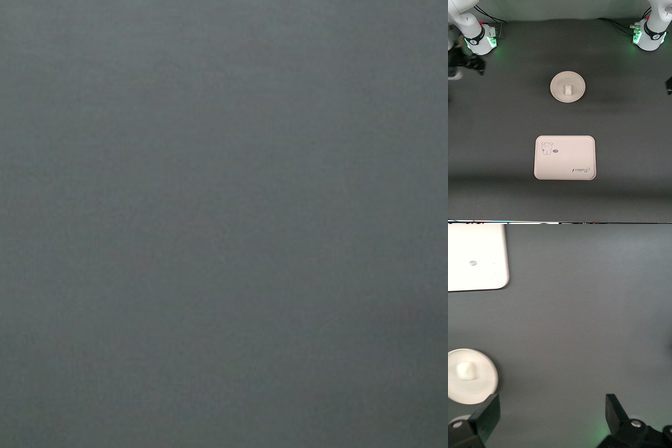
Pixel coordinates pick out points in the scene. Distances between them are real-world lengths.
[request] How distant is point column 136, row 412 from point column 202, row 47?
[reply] 26.5 centimeters
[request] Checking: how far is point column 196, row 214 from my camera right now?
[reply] 55.0 centimeters
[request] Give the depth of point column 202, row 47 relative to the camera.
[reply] 53.3 centimeters
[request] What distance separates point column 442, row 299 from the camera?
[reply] 52.7 centimeters
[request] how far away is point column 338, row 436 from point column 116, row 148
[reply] 25.7 centimeters
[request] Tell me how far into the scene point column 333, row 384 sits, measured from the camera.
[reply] 54.9 centimeters
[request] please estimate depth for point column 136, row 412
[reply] 57.9 centimeters
